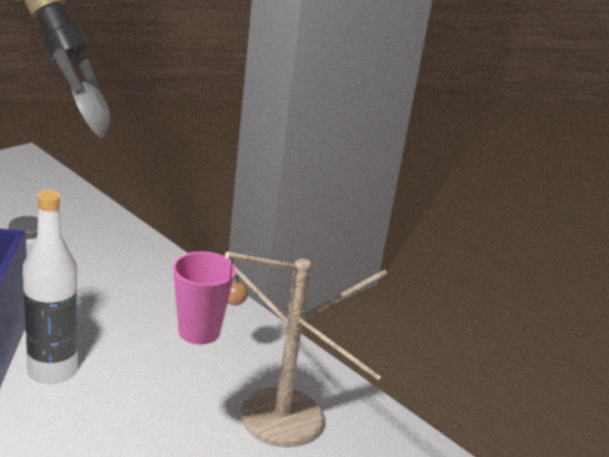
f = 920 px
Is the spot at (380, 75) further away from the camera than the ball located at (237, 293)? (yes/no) yes
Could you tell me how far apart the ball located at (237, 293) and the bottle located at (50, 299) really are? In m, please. Straight line: 0.28m.
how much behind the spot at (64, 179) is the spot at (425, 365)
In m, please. Just about 0.93m.
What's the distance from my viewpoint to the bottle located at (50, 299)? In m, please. That's 1.30m.
